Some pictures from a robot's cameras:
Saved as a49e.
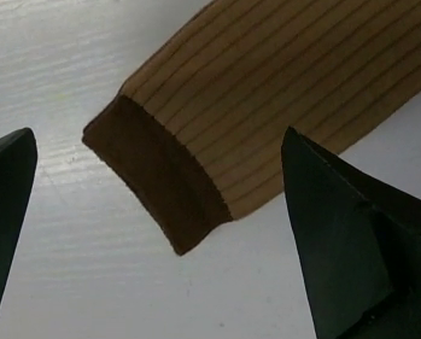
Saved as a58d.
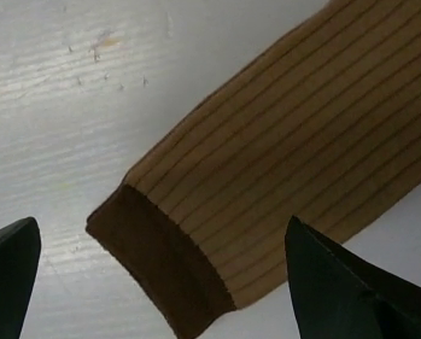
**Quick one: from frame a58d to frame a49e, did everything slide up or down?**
up

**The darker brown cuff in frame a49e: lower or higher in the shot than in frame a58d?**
higher

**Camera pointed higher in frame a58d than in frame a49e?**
yes

